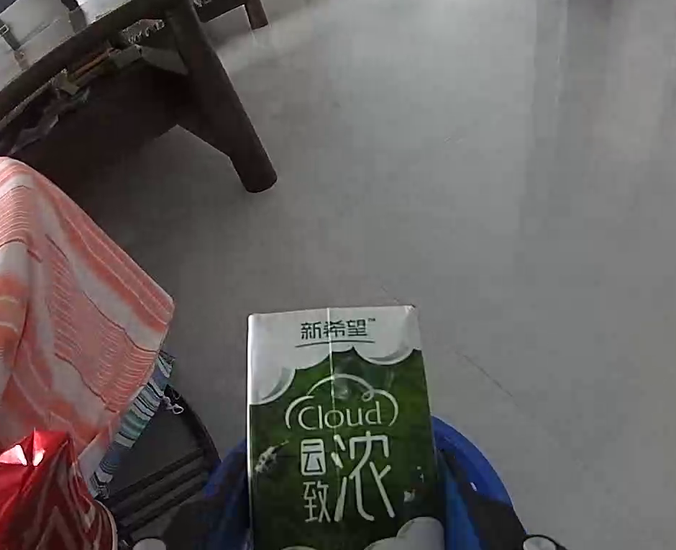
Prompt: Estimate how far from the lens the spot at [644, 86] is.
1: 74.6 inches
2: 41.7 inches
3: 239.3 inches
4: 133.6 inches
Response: 2: 41.7 inches

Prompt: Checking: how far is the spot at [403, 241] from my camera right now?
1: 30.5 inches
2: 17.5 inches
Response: 1: 30.5 inches

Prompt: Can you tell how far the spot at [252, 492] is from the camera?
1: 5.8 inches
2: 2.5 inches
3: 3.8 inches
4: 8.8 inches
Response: 3: 3.8 inches

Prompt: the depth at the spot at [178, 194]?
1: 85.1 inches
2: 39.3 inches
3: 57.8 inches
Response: 2: 39.3 inches

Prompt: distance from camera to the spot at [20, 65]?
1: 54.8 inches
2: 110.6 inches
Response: 1: 54.8 inches

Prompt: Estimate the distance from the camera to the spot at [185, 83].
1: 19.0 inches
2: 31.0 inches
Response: 2: 31.0 inches

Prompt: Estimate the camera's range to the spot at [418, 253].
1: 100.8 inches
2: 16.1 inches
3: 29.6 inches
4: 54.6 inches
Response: 3: 29.6 inches

